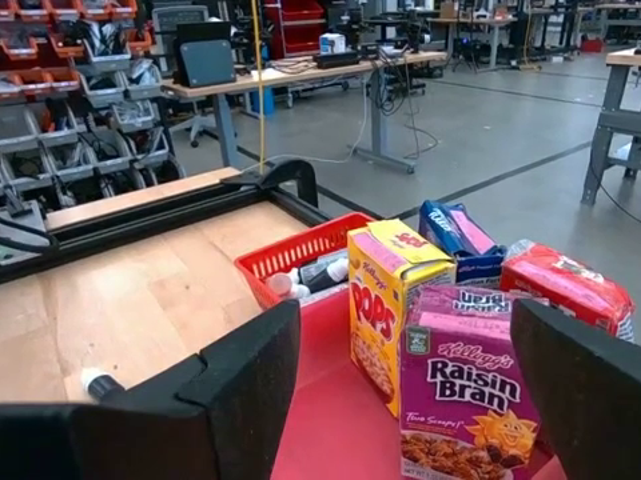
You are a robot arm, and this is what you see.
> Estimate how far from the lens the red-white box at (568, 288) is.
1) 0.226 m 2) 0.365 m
1)
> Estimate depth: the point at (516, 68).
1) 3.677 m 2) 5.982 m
2)
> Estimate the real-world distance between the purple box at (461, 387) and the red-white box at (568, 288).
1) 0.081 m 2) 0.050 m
1)
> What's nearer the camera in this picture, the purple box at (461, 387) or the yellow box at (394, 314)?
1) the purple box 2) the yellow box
1)
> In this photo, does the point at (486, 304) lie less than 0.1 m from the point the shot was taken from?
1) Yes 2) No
2)
